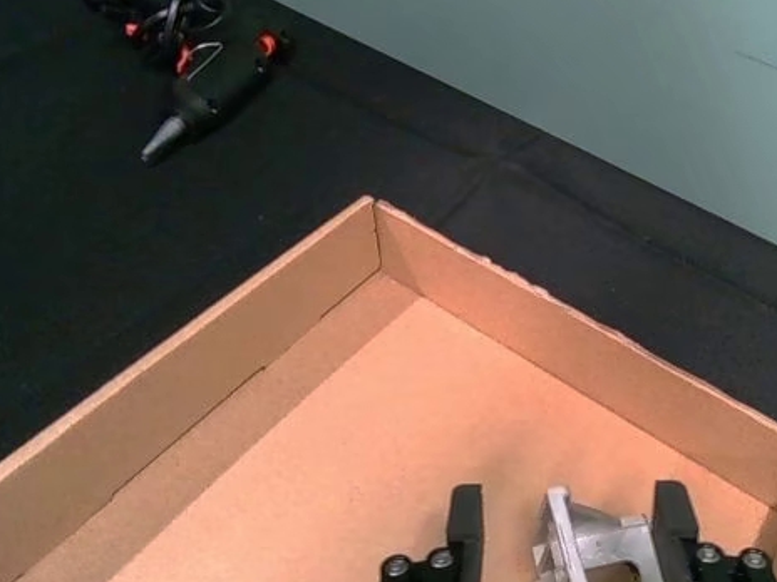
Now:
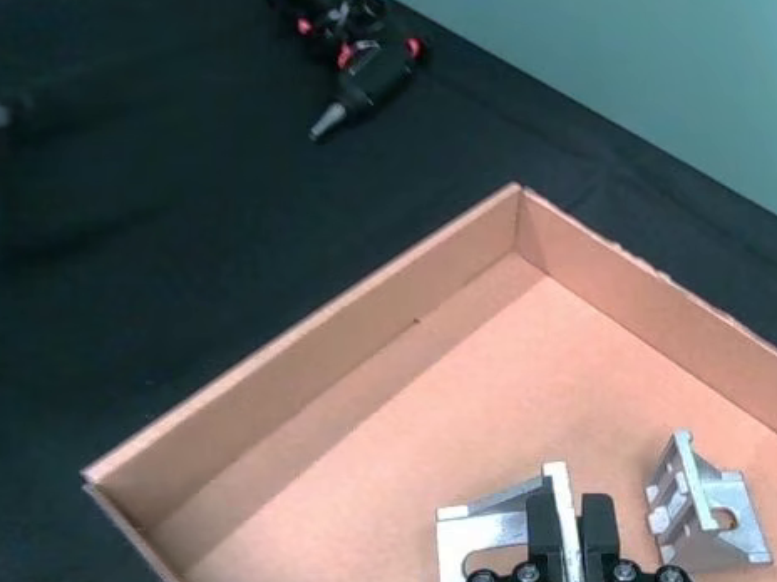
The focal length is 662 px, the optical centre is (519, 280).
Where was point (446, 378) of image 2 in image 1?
[296, 436]
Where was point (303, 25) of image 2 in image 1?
[130, 28]
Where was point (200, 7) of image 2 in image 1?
[19, 14]
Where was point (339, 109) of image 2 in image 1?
[175, 123]
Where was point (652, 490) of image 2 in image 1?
[538, 551]
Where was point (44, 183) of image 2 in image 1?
out of view
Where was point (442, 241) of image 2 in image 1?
[276, 275]
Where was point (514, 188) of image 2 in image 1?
[367, 201]
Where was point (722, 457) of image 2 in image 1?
[624, 496]
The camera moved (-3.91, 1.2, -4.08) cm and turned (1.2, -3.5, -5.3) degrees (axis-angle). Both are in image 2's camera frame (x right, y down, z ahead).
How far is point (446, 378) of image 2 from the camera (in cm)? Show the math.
Match in image 1: (296, 436)
Lens distortion: small
With the camera's turn undone = (296, 436) rotated by (-1.2, 3.5, 5.3) degrees = (325, 428)
Parallax in x = 325 − 446 = -121 px
Pixels from centre = 325 − 519 = -194 px
Depth = (focal length × move right − pixels from centre × move ahead) / parallax = (662 × (-3.91) − (-194) × (-4.08)) / (-121) = (-2588.42 − 791.52) / (-121) = -3379.94 / (-121) = 27.9 cm
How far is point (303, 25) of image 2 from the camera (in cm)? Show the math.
Match in image 1: (130, 28)
Lens distortion: small
With the camera's turn undone = (130, 28) rotated by (-1.2, 3.5, 5.3) degrees = (208, 20)
Parallax in x = 208 − 303 = -95 px
Pixels from centre = 208 − 519 = -311 px
Depth = (focal length × move right − pixels from centre × move ahead) / parallax = (662 × (-3.91) − (-311) × (-4.08)) / (-95) = (-2588.42 − 1268.88) / (-95) = -3857.3 / (-95) = 40.6 cm
